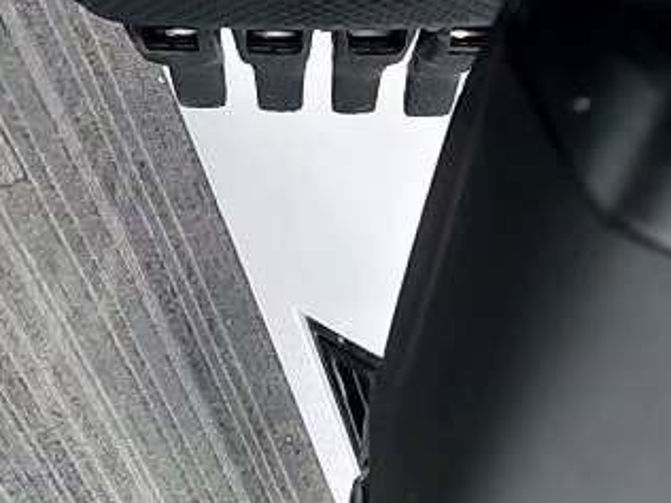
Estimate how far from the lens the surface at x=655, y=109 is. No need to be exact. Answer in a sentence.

The range from the camera to the surface at x=655, y=109 is 4cm.

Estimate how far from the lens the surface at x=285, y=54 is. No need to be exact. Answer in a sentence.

The range from the camera to the surface at x=285, y=54 is 12cm.

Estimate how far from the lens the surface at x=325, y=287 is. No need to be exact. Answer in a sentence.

The range from the camera to the surface at x=325, y=287 is 50cm.

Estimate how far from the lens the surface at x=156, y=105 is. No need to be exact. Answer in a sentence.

The range from the camera to the surface at x=156, y=105 is 56cm.

